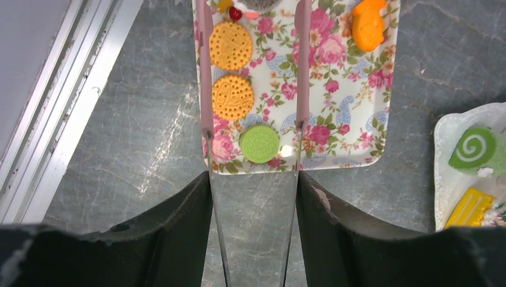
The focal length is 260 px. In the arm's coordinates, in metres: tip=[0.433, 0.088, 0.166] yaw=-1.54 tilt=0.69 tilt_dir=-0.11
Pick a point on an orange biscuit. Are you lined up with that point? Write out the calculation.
Orange biscuit: at (231, 42)
Going straight down, the gripper lands at: (239, 134)
Error right in the image ≈ -0.008 m
Error up in the image ≈ 0.096 m
Image right, in the arm's axes = (cos(yaw), sin(yaw)) = (cos(-1.54), sin(-1.54)) = (0.031, -1.000)
Image up, in the arm's axes = (-sin(yaw), cos(yaw)) = (1.000, 0.031)
Move = error right × image right + error up × image up = -0.008 × (0.031, -1.000) + 0.096 × (1.000, 0.031) = (0.096, 0.011) m
New position = tip + move = (0.433, 0.088) + (0.096, 0.011) = (0.529, 0.099) m
Length of the move = √(0.096² + 0.011²) = 0.097 m
Lined up (within 0.02 m)? 0.097 ≥ 0.02, so no
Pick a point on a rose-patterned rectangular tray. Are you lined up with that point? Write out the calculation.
Rose-patterned rectangular tray: at (350, 73)
Going straight down, the gripper lands at: (239, 134)
Error right in the image ≈ 0.127 m
Error up in the image ≈ 0.067 m
Image right, in the arm's axes = (cos(yaw), sin(yaw)) = (cos(-1.54), sin(-1.54)) = (0.031, -1.000)
Image up, in the arm's axes = (-sin(yaw), cos(yaw)) = (1.000, 0.031)
Move = error right × image right + error up × image up = 0.127 × (0.031, -1.000) + 0.067 × (1.000, 0.031) = (0.071, -0.125) m
New position = tip + move = (0.433, 0.088) + (0.071, -0.125) = (0.504, -0.037) m
Length of the move = √(0.071² + (-0.125)²) = 0.144 m
Lined up (within 0.02 m)? 0.144 ≥ 0.02, so no
